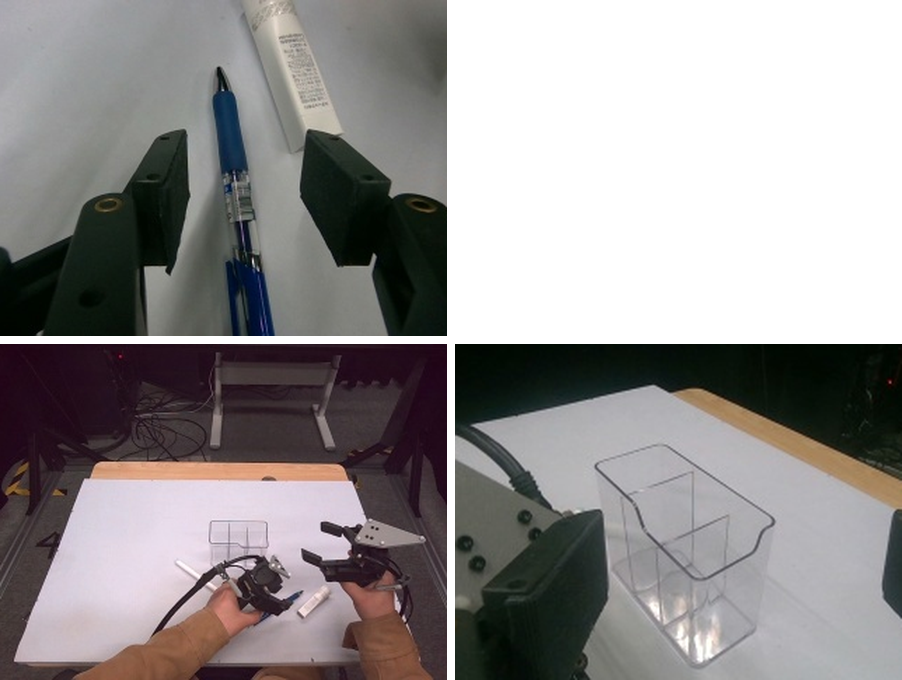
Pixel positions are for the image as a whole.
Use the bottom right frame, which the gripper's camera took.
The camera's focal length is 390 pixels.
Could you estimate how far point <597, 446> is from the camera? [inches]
20.6
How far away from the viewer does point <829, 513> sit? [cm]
40.4
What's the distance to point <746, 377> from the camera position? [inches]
60.8
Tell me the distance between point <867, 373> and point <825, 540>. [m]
1.770
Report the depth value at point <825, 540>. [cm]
36.9
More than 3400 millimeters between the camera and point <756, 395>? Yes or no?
No.
